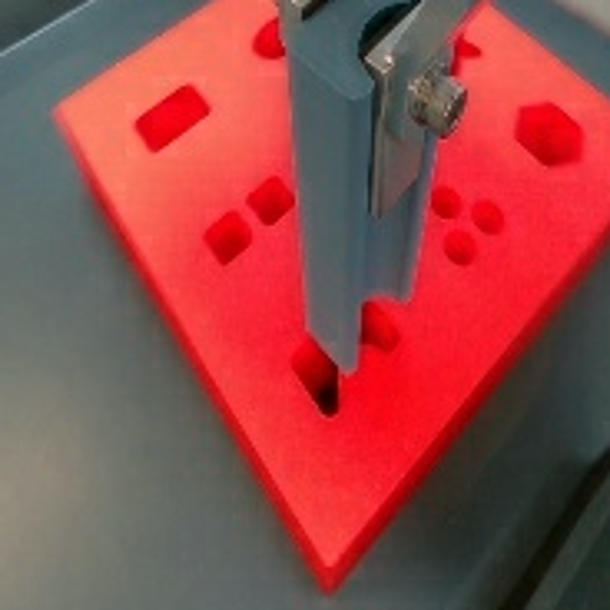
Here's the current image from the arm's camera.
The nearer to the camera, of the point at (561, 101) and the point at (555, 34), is the point at (561, 101).
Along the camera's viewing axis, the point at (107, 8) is 38.9 centimetres out.
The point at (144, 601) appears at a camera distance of 22.5 centimetres.
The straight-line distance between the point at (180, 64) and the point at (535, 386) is 22.8 centimetres.
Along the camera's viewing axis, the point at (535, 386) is 25.5 centimetres out.
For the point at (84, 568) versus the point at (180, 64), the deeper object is the point at (180, 64).
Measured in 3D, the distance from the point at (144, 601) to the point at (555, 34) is 37.1 centimetres.
